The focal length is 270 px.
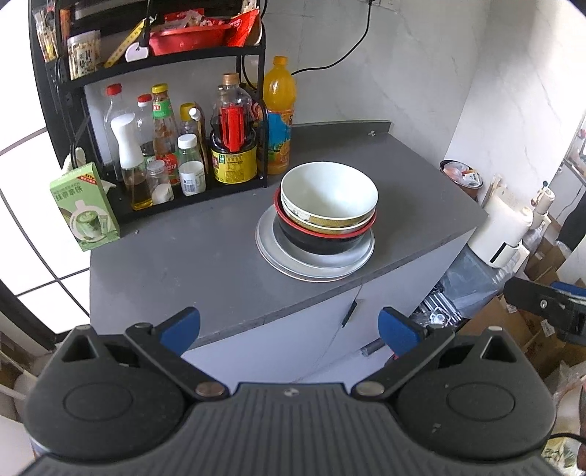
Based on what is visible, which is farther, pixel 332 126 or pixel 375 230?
pixel 332 126

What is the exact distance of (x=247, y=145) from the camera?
21.12 inches

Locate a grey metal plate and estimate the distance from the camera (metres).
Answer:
(315, 266), 0.421 metres

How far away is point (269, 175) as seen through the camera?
2.159ft

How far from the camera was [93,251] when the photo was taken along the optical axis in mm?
449

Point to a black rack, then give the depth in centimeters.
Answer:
(164, 59), 35.4 centimeters

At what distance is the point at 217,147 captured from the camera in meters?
0.526

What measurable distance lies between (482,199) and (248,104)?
3.866 ft

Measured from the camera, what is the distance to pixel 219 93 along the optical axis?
1.528 ft

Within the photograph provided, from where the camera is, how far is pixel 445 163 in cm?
111.3

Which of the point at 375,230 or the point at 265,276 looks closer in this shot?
the point at 265,276

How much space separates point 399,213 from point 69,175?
0.692 meters

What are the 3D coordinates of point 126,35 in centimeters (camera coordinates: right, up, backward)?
(-34.4, 43.7, -36.7)

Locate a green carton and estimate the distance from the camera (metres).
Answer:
(84, 209), 0.391 metres

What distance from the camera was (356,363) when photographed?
3.670 feet

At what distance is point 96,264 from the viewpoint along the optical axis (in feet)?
1.412

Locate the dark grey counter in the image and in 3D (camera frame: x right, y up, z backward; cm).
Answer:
[183,256], at (-19.2, -2.5, -46.7)

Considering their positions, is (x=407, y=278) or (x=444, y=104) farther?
(x=444, y=104)

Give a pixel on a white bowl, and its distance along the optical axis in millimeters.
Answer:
(330, 194), 486 millimeters

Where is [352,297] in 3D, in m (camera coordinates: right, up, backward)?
(0.128, -0.111, -0.542)

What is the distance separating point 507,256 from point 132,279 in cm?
116.3

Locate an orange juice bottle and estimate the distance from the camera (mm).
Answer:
[280, 114], 541 mm

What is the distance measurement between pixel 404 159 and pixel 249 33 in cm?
62.4
